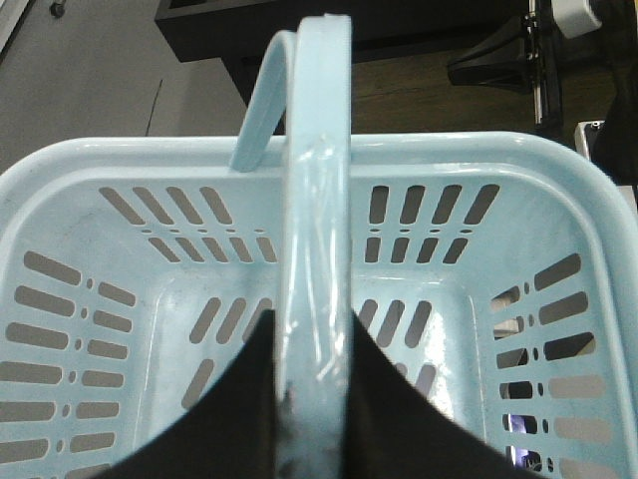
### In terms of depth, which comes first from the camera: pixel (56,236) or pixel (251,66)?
Pixel (56,236)

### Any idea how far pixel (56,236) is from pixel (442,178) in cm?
19.0 cm

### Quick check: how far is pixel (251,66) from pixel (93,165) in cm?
79.1 cm

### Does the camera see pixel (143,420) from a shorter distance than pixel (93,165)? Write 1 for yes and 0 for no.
0

